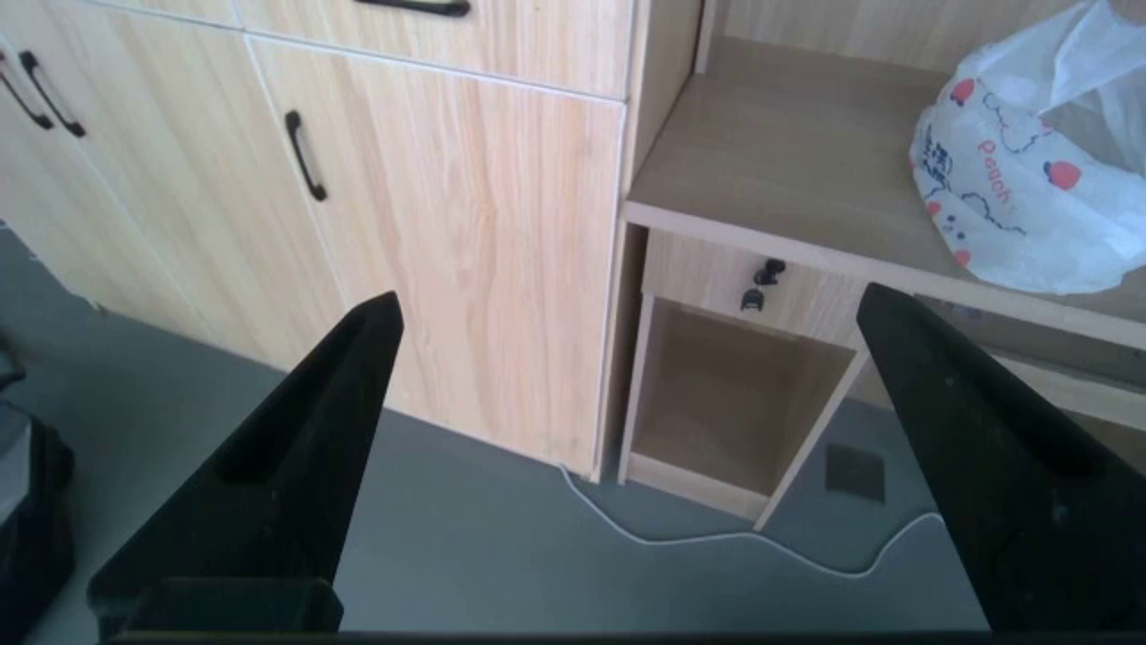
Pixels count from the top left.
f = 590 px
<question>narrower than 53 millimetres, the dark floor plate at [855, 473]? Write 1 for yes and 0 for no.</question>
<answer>0</answer>
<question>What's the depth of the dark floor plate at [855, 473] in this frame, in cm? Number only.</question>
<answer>108.2</answer>
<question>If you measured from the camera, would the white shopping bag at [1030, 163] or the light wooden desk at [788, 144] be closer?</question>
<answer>white shopping bag</answer>
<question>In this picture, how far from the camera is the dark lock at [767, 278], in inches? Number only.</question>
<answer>24.0</answer>
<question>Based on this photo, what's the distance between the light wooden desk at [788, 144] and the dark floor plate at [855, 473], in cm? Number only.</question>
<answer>68.3</answer>
